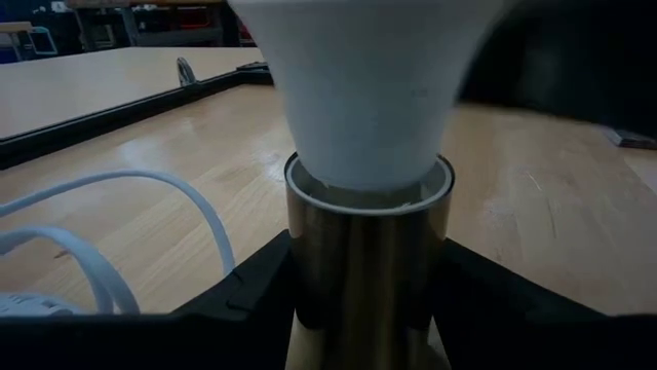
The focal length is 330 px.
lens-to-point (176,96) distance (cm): 43
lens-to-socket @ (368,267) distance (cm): 7
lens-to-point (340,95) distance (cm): 6
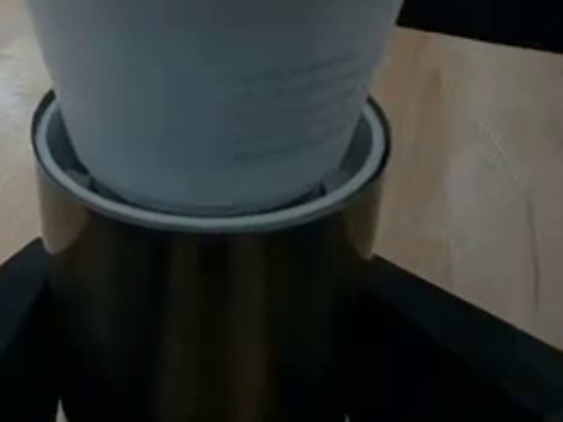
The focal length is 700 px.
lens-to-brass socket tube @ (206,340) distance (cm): 7
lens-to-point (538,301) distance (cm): 17
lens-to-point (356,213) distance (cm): 7
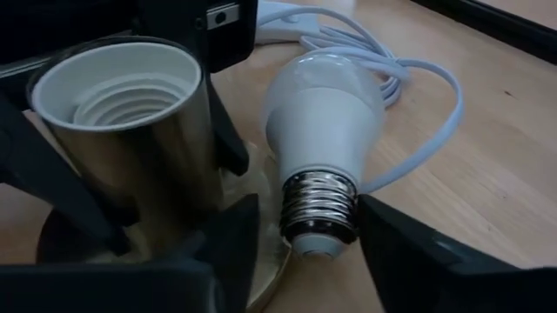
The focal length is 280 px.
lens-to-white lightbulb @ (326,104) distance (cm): 11
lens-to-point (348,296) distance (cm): 11
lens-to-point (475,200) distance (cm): 15
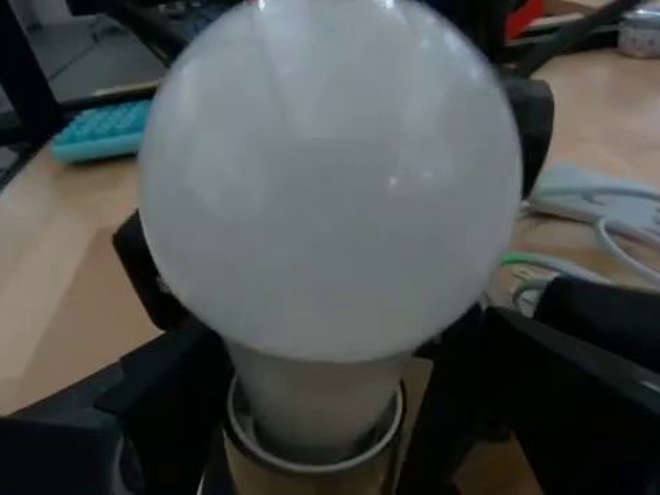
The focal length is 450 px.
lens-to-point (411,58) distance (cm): 6
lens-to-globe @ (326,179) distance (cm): 6
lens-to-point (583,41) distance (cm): 53
